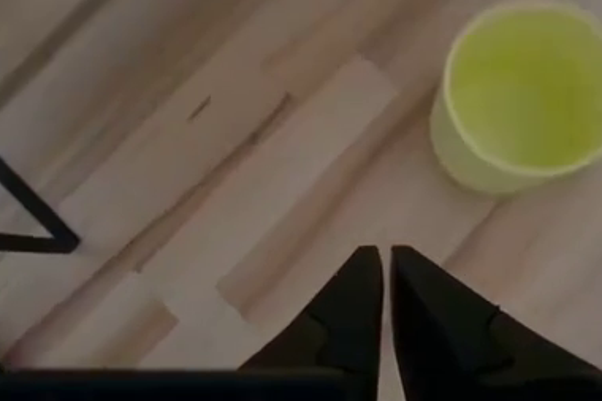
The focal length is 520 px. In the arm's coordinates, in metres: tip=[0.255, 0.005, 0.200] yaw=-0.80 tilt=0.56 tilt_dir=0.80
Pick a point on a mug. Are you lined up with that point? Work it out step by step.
Mug: at (536, 92)
Spot straight below the gripper: (366, 289)
Error right in the picture ~ 0.106 m
Error up in the picture ~ 0.118 m
Picture right, in the arm's axes = (cos(yaw), sin(yaw)) = (cos(-0.80), sin(-0.80)) = (0.697, -0.717)
Picture up, in the arm's axes = (-sin(yaw), cos(yaw)) = (0.717, 0.697)
Move = error right * picture right + error up * picture up = 0.106 * (0.697, -0.717) + 0.118 * (0.717, 0.697) = (0.158, 0.006) m
Goal = tip + move = (0.255, 0.005) + (0.158, 0.006) = (0.413, 0.011) m
Distance to move = sqrt(0.158**2 + 0.006**2) = 0.158 m
Lined up (within 0.02 m)? 0.158 >= 0.02, so no
